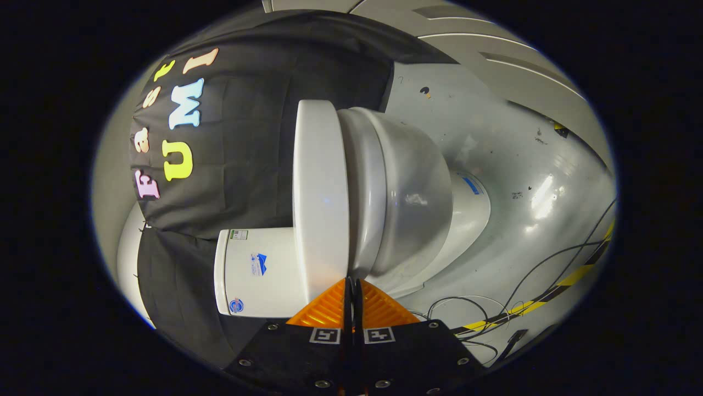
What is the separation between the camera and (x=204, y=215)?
0.916m

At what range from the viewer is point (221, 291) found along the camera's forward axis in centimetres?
33.7

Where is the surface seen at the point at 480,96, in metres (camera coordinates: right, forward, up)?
(0.370, 0.341, 0.374)

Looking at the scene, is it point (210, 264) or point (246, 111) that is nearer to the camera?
point (246, 111)

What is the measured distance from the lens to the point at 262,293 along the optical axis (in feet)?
1.265

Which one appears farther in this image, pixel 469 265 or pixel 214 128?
pixel 214 128

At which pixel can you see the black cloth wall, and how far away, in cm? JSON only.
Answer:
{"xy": [246, 137], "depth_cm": 78.4}

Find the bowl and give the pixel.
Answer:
[411,192]

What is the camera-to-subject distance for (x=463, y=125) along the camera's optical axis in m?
0.420

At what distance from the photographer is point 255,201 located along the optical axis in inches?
40.29

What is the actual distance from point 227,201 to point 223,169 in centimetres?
24.8

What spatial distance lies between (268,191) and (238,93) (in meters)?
0.710

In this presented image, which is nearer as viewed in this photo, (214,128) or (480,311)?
(480,311)

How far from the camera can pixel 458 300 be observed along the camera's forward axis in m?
0.404

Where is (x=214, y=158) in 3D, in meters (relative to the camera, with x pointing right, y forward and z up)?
(-0.839, 0.777, 0.314)

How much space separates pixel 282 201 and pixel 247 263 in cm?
71.4

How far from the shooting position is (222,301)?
0.315 meters

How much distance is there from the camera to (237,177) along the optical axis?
0.898m

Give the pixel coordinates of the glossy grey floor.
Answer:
(522, 165)

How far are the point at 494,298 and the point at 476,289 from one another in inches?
2.75
